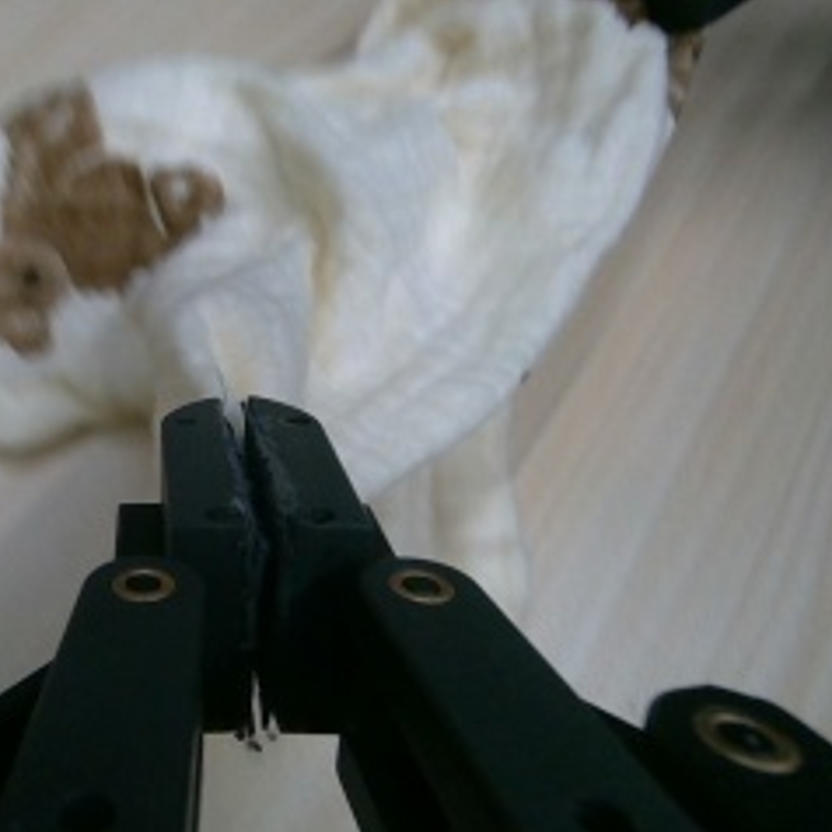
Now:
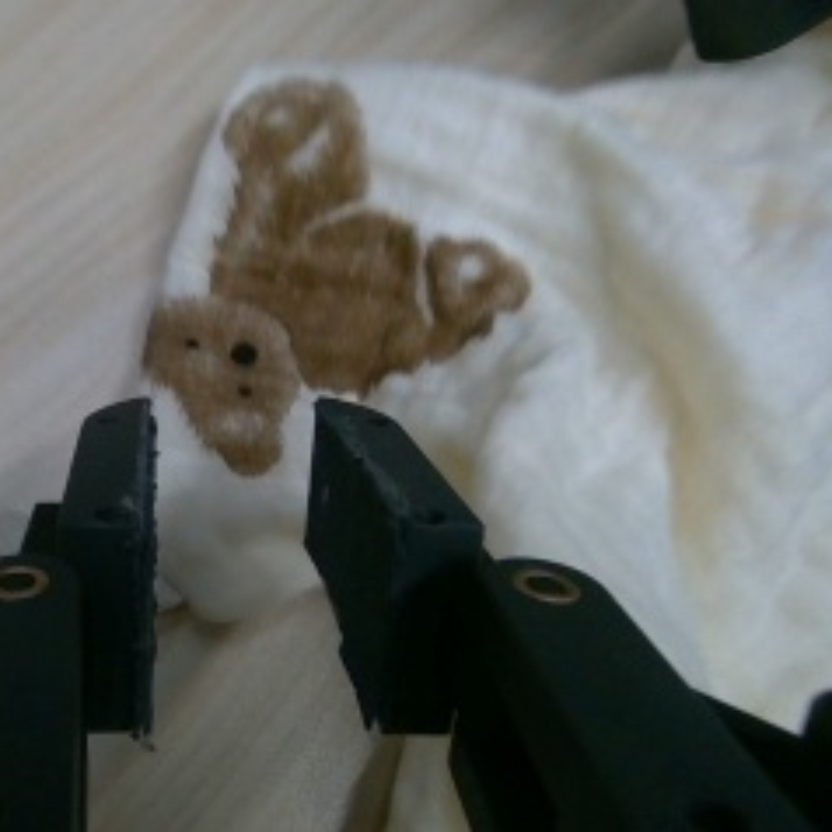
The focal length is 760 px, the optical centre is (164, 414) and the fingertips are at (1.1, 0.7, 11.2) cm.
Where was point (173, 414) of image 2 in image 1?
out of view
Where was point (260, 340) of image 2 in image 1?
[40, 264]
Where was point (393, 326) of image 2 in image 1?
[139, 241]
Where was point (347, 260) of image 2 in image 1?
[100, 198]
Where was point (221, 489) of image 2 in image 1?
[10, 367]
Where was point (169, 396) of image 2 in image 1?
out of view
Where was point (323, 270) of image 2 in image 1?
[83, 207]
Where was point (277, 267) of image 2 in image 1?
[49, 209]
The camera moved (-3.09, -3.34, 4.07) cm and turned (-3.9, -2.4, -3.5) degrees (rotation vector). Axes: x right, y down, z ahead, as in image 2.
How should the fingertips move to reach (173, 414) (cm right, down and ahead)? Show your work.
In image 1: out of view, so can't triangulate
Depth ≈ 11.9 cm
Right of the camera = (x - centre x) × depth / focal length = (173 - 164) × 11.9 / 760 = 0.1 cm
Down from the camera = (y - centre y) × depth / focal length = (414 - 414) × 11.9 / 760 = 0.0 cm
From the fingertips = (right, down, depth) - fingertips = (0.1, 0.0, 11.9) - (1.1, 0.7, 11.2) = (-1.0, -0.7, 0.7) cm
Between the fingers? maybe
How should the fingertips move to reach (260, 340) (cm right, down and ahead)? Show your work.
In image 1: (40, 264)
Lens distortion: small
Corrected for the turn = (40, 264) rotated by (3.9, 2.4, 3.5) degrees = (82, 204)
Parallax in x = 82 - 260 = -178 px
Pixels from centre = 82 - 164 = -82 px
Depth = (focal length × move right - pixels from centre × move ahead) / parallax = (760 × (-3.09) - (-82) × 4.07) / (-178) = (-2348.4 - (-333.74)) / (-178) = -2014.66 / (-178) = 11.3 cm
Right of the camera = (x - centre x) × depth / focal length = (260 - 164) × 11.3 / 760 = 1.4 cm
Down from the camera = (y - centre y) × depth / focal length = (340 - 414) × 11.3 / 760 = -1.1 cm
From the fingertips = (right, down, depth) - fingertips = (1.4, -1.1, 11.3) - (1.1, 0.7, 11.2) = (0.3, -1.8, 0.1) cm
Between the fingers? maybe
